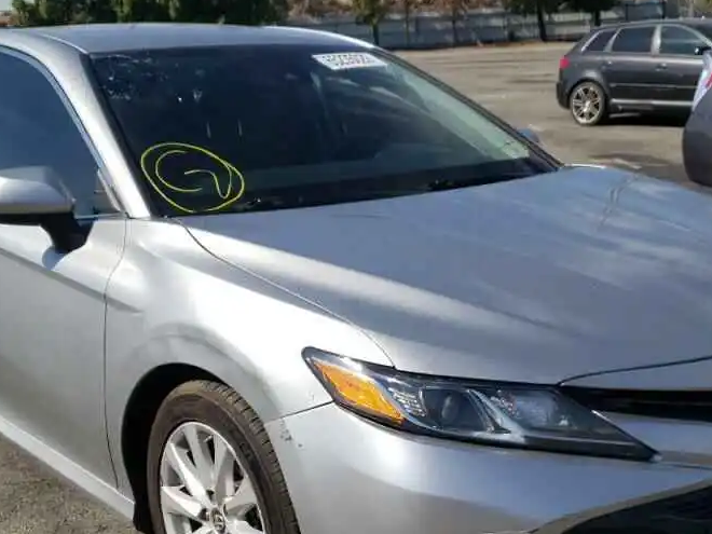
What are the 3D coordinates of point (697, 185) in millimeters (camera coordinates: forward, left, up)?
(9436, -2733, 652)

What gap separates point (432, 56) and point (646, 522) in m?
47.2

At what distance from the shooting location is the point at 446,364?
242 centimetres

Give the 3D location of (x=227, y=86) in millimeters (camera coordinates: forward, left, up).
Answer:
(3747, 405, 565)

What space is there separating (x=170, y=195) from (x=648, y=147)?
37.7ft

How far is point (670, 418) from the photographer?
7.88 ft

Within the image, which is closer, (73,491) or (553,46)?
(73,491)

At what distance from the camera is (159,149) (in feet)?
11.1

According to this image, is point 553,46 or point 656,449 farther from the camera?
point 553,46

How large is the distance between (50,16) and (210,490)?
55237 mm

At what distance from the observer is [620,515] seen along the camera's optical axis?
7.61 ft

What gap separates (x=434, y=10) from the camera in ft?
240

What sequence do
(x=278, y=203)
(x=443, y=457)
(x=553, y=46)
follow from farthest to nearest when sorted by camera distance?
(x=553, y=46) → (x=278, y=203) → (x=443, y=457)

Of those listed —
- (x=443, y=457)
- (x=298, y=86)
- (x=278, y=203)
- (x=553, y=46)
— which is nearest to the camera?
(x=443, y=457)

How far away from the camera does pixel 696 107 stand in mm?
8959

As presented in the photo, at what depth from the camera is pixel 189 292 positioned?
9.41 ft

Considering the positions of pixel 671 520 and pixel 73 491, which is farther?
pixel 73 491

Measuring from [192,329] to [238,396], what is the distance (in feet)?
0.71

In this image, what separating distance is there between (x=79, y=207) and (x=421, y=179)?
1012 mm

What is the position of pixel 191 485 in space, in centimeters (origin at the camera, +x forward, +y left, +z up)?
(293, 41, -55)

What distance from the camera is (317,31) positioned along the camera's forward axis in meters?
4.70

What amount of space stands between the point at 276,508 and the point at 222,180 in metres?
1.10

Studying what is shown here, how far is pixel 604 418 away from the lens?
93.6 inches
